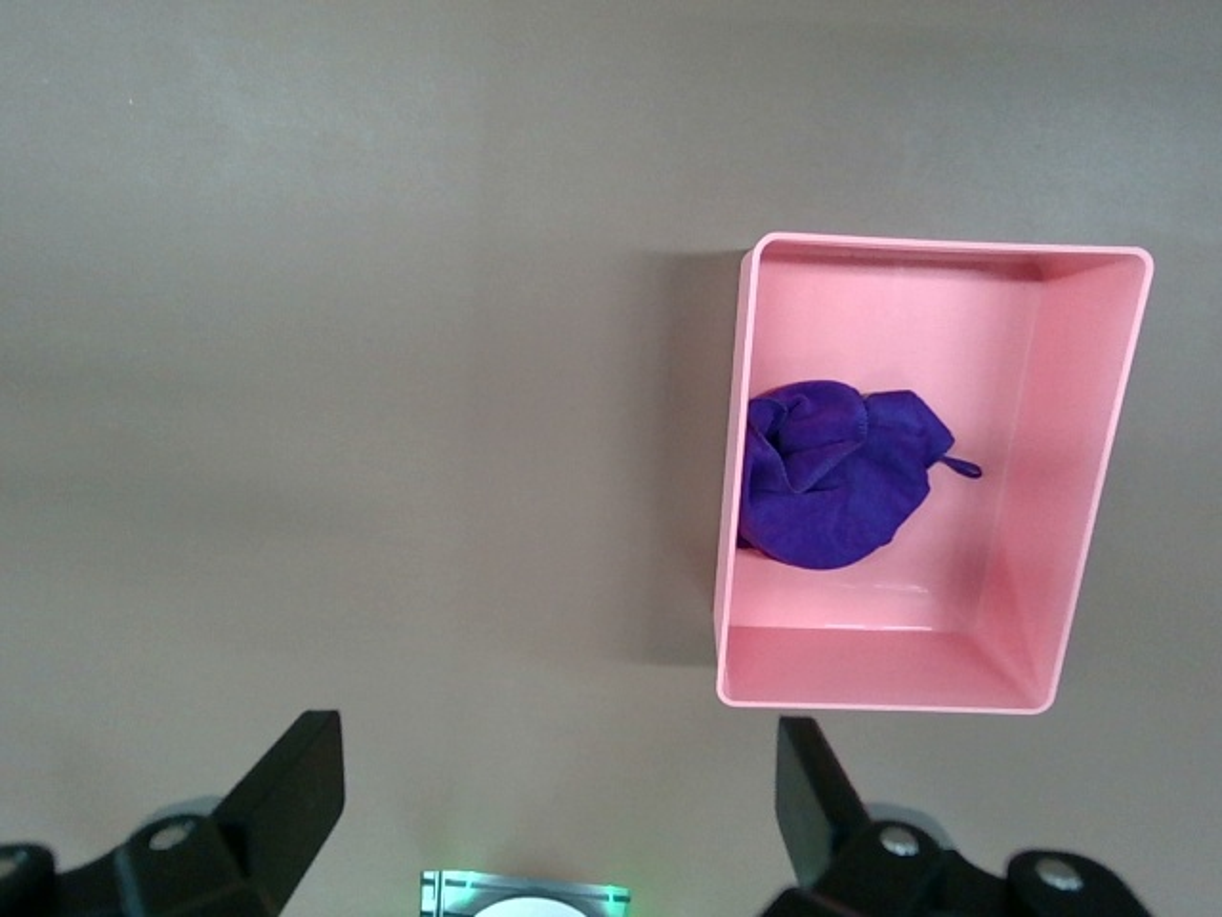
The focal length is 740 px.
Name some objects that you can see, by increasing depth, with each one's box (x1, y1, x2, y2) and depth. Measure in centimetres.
purple cloth: [739, 380, 981, 569], 52.9 cm
pink plastic bin: [714, 233, 1153, 713], 55.2 cm

